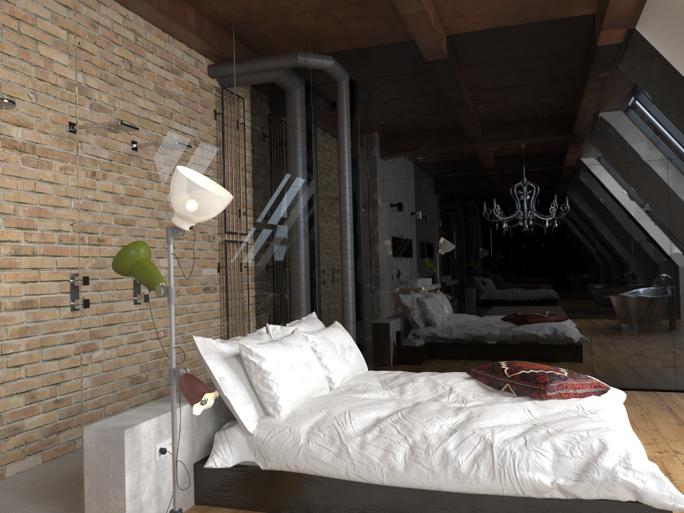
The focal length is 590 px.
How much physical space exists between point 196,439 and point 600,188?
4.13 metres

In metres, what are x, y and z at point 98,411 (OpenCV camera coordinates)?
(-1.06, 0.67, 2.58)

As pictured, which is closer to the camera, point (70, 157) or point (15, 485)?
point (15, 485)

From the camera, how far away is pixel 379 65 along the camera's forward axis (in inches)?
234

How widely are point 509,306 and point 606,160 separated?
156 cm

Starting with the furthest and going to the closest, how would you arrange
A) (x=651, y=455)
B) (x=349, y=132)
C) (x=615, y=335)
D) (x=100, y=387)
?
1. (x=349, y=132)
2. (x=615, y=335)
3. (x=651, y=455)
4. (x=100, y=387)

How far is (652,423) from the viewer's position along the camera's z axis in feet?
13.5

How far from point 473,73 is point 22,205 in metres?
4.08

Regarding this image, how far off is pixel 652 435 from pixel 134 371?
3.22 metres

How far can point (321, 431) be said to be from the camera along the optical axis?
9.10 ft

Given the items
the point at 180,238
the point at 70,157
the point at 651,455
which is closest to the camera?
the point at 180,238

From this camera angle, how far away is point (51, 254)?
3711 mm

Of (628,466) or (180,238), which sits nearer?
(628,466)

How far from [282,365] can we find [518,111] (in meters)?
3.69

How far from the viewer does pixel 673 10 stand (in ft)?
14.5

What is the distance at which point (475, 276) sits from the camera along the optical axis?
5628 millimetres

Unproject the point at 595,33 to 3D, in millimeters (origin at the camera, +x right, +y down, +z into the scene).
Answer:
(2277, -2001, 5322)

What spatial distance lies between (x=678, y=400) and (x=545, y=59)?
10.4 ft

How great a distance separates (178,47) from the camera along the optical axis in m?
3.26

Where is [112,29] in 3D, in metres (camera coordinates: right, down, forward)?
(-1.06, -1.05, 2.74)

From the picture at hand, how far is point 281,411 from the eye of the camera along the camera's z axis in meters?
2.90

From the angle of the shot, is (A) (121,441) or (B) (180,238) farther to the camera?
(B) (180,238)

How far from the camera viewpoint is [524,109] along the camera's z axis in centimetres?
551
